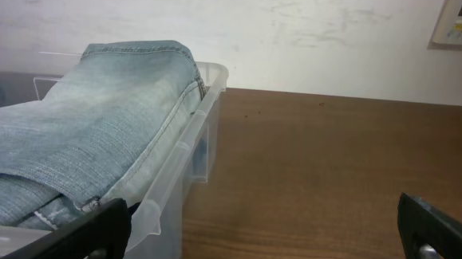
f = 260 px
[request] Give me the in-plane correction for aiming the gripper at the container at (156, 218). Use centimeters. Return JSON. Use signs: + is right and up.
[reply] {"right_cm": -5.1, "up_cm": -3.4}
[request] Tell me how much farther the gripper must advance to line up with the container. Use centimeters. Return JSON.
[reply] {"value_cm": 3.0}
